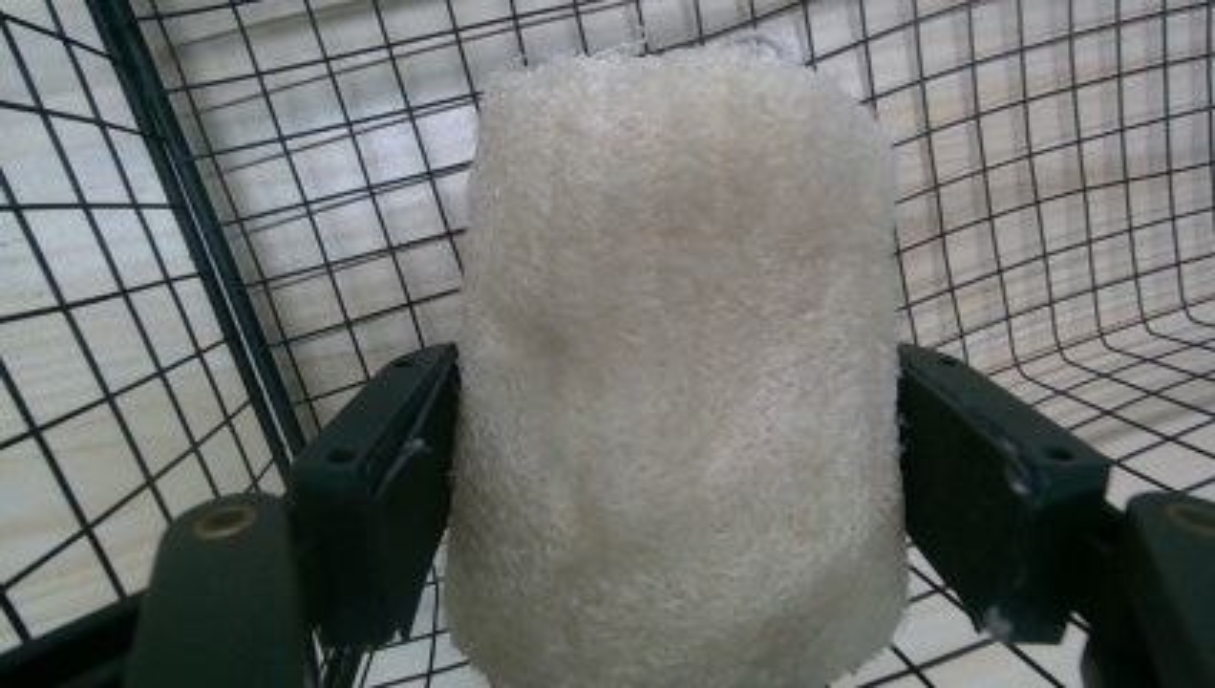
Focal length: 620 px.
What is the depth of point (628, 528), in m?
0.072
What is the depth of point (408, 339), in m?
0.137
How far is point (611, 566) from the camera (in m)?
0.072
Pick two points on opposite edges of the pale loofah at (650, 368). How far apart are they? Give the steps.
True span ≈ 5.6 cm
Opposite edges: (465, 368), (895, 368)
Apparent span = 895 − 465 = 430 px
